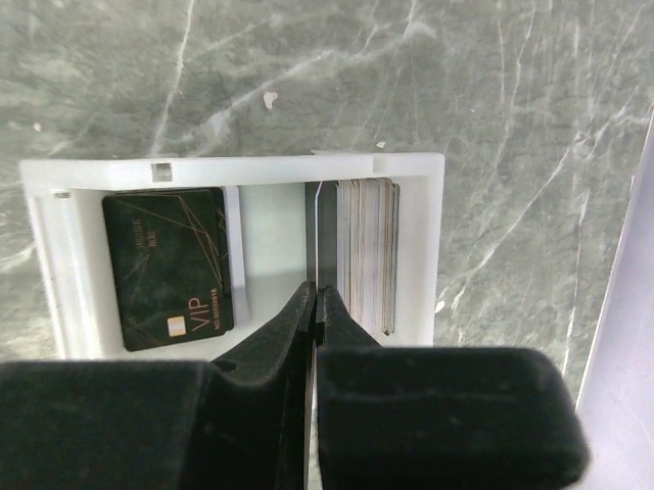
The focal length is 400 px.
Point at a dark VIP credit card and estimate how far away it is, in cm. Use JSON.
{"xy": [167, 235], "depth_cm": 21.3}
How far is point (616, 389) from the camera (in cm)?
43.1
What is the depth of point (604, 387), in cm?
43.0
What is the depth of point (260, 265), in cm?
24.9
